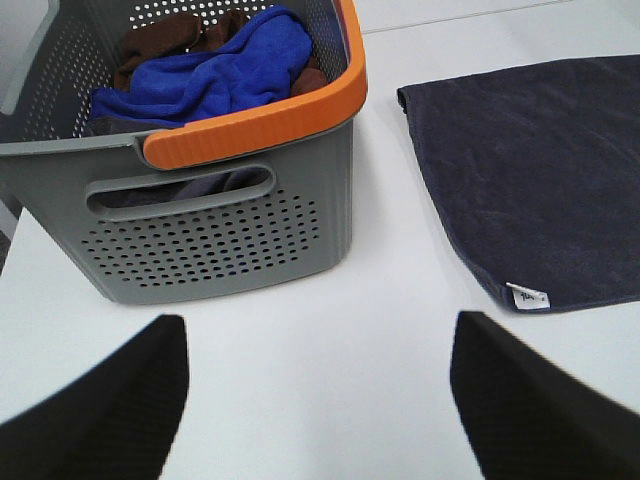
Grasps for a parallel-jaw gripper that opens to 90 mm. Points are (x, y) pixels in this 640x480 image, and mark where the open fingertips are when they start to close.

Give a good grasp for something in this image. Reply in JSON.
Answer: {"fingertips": [[479, 304], [505, 272]]}

